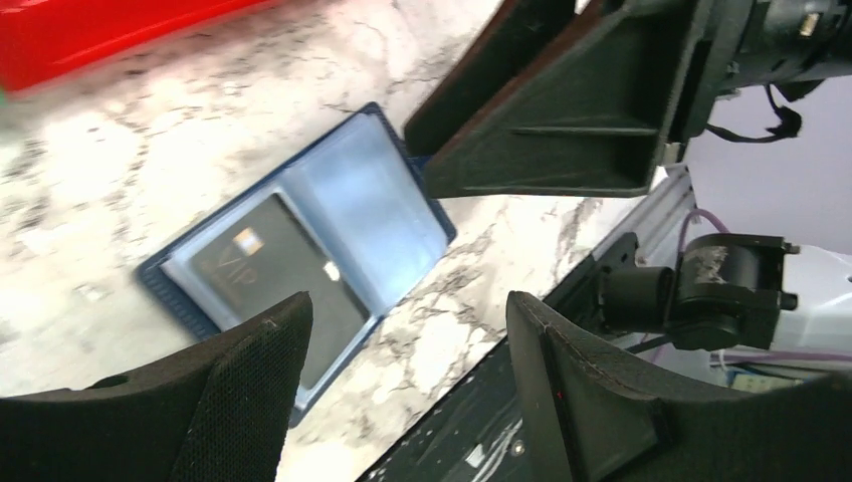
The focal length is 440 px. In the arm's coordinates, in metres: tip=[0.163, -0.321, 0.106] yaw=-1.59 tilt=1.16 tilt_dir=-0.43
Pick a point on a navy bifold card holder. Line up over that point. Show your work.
Navy bifold card holder: at (333, 231)
Where the gripper would land: (285, 300)
Gap right in the image ≈ 0.020 m
Gap up in the image ≈ 0.036 m
Image right, in the arm's axes = (cos(yaw), sin(yaw)) = (cos(-1.59), sin(-1.59)) = (-0.019, -1.000)
Image up, in the arm's axes = (-sin(yaw), cos(yaw)) = (1.000, -0.019)
Move = gap right × image right + gap up × image up = 0.020 × (-0.019, -1.000) + 0.036 × (1.000, -0.019) = (0.036, -0.021) m
Goal = tip + move = (0.163, -0.321) + (0.036, -0.021) = (0.199, -0.342) m
Distance to move = √(0.036² + (-0.021)²) = 0.042 m
Lined up before the move (within 0.02 m)? 0.042 ≥ 0.02, so no
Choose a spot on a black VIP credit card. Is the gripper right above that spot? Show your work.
Black VIP credit card: at (261, 263)
Where the gripper would land: (285, 300)
Gap right in the image ≈ -0.016 m
Gap up in the image ≈ 0.018 m
Image right, in the arm's axes = (cos(yaw), sin(yaw)) = (cos(-1.59), sin(-1.59)) = (-0.019, -1.000)
Image up, in the arm's axes = (-sin(yaw), cos(yaw)) = (1.000, -0.019)
Move = gap right × image right + gap up × image up = -0.016 × (-0.019, -1.000) + 0.018 × (1.000, -0.019) = (0.018, 0.016) m
Goal = tip + move = (0.163, -0.321) + (0.018, 0.016) = (0.181, -0.305) m
Distance to move = √(0.018² + 0.016²) = 0.024 m
Lined up (within 0.02 m)? 0.024 ≥ 0.02, so no
